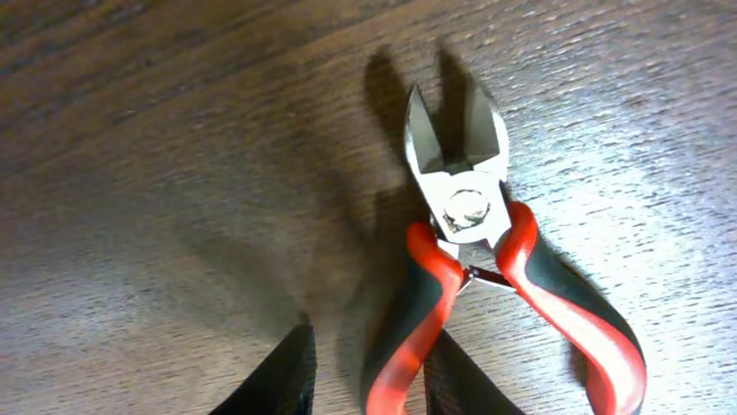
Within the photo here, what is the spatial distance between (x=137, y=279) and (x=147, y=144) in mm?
37

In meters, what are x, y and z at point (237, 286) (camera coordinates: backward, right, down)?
(-0.090, -0.031, 0.019)

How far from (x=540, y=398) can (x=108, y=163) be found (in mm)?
132

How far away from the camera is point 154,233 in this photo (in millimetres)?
82

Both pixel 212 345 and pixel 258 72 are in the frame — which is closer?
pixel 258 72

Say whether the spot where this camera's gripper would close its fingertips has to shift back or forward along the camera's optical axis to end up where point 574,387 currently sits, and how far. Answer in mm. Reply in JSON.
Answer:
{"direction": "forward", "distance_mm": 18}

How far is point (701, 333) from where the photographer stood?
10.0 centimetres

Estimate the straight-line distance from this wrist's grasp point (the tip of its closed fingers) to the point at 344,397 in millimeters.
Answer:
32

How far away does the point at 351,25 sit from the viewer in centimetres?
6.1

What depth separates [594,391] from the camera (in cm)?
10.2

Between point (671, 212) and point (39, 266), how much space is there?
0.143 metres

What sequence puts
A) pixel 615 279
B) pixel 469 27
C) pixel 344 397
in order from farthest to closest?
pixel 344 397 > pixel 615 279 > pixel 469 27

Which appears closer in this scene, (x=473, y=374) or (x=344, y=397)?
(x=473, y=374)

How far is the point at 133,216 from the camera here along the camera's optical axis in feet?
0.262

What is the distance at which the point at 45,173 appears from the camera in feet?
0.244

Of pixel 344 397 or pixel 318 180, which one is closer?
pixel 318 180

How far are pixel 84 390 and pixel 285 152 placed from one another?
105mm

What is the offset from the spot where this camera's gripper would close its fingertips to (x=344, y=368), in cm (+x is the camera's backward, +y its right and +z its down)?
(-1.2, -0.6, 1.2)

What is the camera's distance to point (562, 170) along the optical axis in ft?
0.241

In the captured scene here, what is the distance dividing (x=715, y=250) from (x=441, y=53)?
0.079m

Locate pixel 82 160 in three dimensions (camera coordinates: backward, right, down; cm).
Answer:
(-7.3, -5.6, -0.9)

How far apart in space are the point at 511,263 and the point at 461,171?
0.021 m

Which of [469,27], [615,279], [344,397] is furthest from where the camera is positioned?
[344,397]

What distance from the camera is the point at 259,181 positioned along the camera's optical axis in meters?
0.075

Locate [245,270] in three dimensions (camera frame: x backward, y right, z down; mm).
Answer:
(-88, -28, 15)

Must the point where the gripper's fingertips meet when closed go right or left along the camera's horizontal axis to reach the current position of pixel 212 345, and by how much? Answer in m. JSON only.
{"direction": "left", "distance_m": 0.042}

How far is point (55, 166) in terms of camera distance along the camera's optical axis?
7.4cm
